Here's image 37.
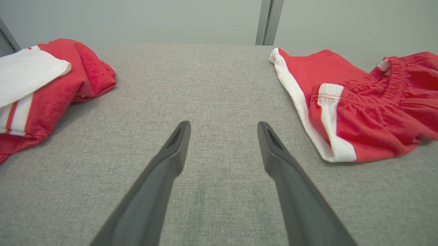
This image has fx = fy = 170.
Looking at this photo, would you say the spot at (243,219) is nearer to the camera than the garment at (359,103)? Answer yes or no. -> Yes.
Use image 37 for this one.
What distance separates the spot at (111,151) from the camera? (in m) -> I'd say 0.166 metres.
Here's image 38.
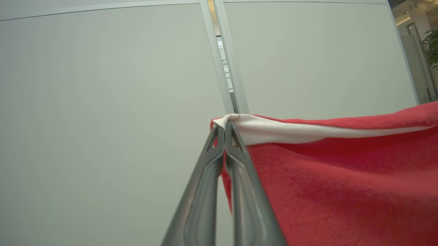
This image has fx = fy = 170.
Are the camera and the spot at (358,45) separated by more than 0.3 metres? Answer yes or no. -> Yes.
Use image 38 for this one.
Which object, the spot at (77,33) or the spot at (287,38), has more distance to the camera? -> I'd go with the spot at (287,38).
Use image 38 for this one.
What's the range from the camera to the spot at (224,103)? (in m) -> Its depth is about 0.584 metres.
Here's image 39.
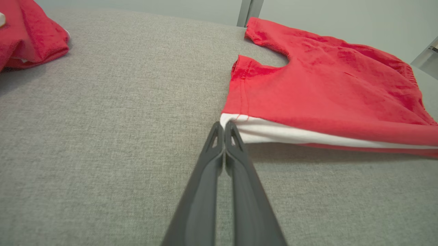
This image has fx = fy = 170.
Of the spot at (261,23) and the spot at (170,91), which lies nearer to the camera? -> Pretty sure it's the spot at (170,91).
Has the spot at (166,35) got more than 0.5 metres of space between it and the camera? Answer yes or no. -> No.
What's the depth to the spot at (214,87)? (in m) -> Looks like 0.191 metres.
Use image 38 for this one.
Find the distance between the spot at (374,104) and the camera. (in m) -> Roughly 0.711 metres.
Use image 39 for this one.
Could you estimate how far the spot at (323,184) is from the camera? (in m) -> I'd say 0.141 metres.
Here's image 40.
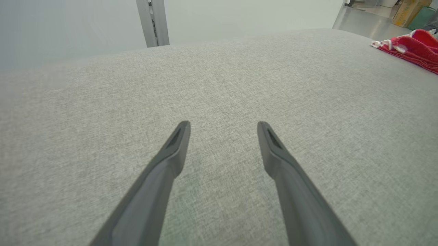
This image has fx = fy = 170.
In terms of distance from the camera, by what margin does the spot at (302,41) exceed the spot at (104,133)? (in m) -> Estimated 0.213 metres.
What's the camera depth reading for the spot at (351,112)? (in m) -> 0.180 metres, roughly.
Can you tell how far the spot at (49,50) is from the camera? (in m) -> Roughly 0.427 metres.
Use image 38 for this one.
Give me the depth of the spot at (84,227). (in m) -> 0.442 metres, roughly.
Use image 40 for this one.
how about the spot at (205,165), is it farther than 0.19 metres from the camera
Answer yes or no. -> No.
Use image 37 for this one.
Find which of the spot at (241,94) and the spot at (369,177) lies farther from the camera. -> The spot at (241,94) is the more distant one.
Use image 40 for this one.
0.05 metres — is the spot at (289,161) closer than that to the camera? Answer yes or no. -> No.
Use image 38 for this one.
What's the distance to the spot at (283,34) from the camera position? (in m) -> Its depth is about 0.666 metres.
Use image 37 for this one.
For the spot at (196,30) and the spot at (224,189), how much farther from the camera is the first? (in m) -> 0.485 metres farther.
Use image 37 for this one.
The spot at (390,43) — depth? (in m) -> Depth: 0.666 metres.
